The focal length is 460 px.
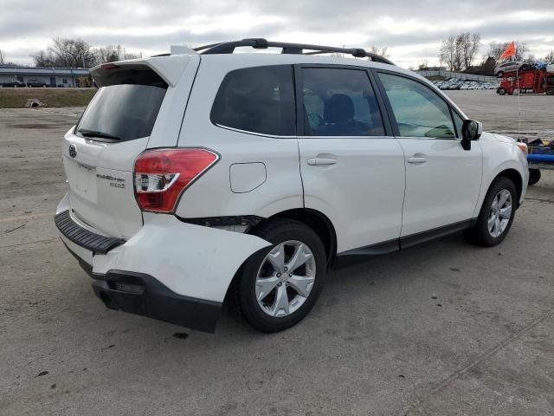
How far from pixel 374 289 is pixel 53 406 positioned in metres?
2.51

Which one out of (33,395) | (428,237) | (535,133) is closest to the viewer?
(33,395)

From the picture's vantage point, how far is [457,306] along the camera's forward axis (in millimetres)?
3559

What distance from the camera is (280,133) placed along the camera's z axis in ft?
9.79

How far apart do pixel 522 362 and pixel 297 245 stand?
5.06ft

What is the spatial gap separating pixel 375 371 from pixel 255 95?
1.84m

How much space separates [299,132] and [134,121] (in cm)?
105

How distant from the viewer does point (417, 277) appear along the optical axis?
13.5ft

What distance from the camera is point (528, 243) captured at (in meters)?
4.99

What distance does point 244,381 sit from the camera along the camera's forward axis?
8.71 ft

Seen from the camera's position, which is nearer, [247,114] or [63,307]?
[247,114]

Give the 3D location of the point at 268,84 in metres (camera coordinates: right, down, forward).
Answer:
(-0.05, -0.81, 3.03)

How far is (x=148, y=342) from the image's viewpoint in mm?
3066

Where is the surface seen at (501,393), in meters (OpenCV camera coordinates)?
(1.23, 1.01, 2.53)

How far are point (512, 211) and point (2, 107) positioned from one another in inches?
1759

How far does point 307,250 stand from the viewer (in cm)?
316

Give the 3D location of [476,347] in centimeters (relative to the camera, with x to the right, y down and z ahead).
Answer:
(129, 90, 298)

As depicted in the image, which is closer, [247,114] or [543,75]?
[247,114]

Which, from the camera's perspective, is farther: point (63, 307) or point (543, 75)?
point (543, 75)

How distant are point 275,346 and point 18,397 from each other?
4.88 feet

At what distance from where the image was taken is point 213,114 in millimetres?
2727

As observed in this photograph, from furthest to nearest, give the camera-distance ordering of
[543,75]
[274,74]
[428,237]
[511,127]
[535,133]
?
[543,75], [511,127], [535,133], [428,237], [274,74]

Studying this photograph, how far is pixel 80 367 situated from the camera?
109 inches
